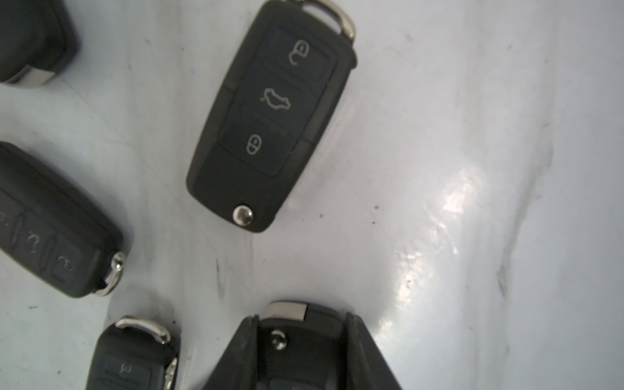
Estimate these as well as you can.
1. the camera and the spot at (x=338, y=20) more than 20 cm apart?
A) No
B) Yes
A
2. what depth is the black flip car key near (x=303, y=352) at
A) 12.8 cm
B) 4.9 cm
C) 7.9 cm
C
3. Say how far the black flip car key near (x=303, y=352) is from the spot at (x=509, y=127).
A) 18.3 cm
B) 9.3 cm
B
